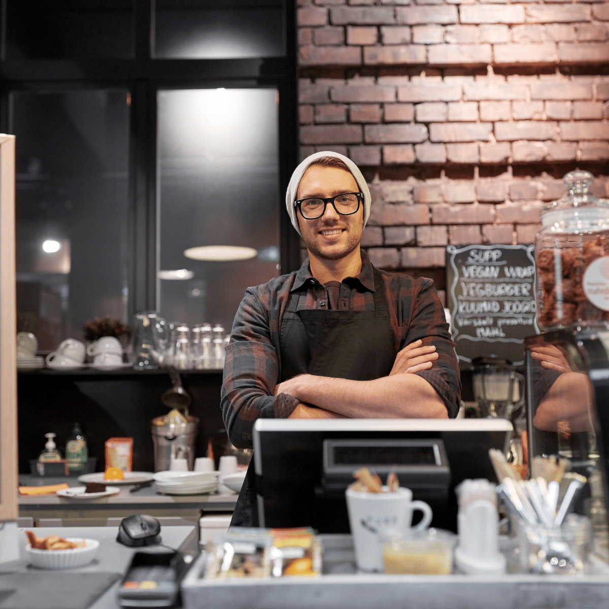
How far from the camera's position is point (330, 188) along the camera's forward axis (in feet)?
5.56

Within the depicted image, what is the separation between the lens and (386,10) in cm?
300

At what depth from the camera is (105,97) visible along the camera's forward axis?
342 centimetres

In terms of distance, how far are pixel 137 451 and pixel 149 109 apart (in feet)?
5.85

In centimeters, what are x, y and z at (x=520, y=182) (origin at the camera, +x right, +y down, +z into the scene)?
(101, -57, 294)

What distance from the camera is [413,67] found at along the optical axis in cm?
299

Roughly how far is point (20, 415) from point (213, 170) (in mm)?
1576

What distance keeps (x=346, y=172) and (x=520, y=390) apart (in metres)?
1.46

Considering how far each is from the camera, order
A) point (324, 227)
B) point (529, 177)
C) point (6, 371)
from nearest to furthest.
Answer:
point (6, 371), point (324, 227), point (529, 177)

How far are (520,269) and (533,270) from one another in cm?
5

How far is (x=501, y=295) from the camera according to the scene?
2.86 m

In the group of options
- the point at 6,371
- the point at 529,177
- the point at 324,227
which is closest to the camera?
the point at 6,371

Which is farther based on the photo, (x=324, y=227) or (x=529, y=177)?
(x=529, y=177)

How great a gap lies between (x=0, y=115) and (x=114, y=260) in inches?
39.4

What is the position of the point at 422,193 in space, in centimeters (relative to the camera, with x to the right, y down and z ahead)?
(55, -52, 294)

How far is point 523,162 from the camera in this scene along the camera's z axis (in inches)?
115

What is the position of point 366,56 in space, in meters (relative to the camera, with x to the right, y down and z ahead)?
(0.30, -1.18, 2.97)

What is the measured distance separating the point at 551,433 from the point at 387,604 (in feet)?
1.71

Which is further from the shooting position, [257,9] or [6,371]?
[257,9]

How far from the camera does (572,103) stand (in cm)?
296

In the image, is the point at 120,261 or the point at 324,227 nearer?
the point at 324,227

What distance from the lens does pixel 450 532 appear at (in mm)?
939

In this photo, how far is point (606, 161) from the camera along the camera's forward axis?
2947mm
